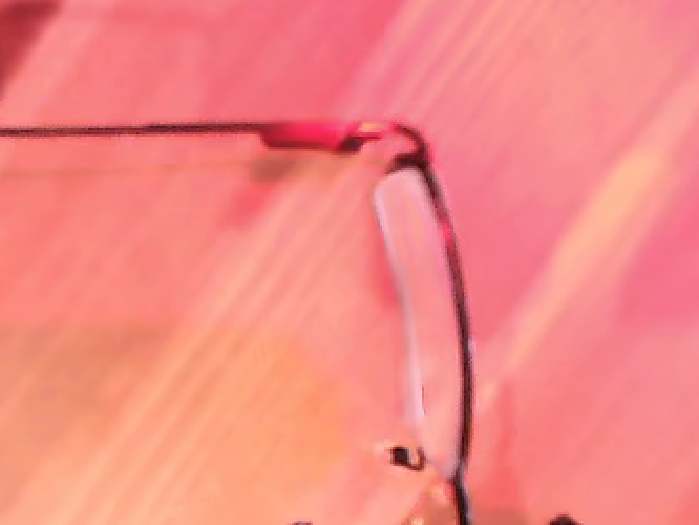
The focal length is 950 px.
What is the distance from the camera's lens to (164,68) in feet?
0.548

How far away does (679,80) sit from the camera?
164mm

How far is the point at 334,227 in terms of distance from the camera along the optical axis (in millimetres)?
168

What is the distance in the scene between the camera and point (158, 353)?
170 millimetres

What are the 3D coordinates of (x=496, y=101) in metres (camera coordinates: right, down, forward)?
(0.025, -0.028, 0.166)

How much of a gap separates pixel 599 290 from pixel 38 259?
0.099 m

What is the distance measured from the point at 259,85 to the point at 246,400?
0.180 feet

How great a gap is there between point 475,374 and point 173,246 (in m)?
0.058

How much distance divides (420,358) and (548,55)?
0.057 meters

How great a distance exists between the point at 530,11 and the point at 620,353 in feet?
0.202

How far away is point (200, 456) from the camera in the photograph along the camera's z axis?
0.171m

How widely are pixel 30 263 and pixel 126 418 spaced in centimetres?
3.2

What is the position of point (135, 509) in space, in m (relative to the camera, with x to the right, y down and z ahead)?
(-0.039, 0.045, 0.172)

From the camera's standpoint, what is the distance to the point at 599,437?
0.168 meters

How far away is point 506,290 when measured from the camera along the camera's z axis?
0.167 meters

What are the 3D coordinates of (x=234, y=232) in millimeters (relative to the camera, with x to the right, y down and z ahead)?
(-20, -5, 168)

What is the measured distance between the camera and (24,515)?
173 mm

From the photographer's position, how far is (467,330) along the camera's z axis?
168 millimetres
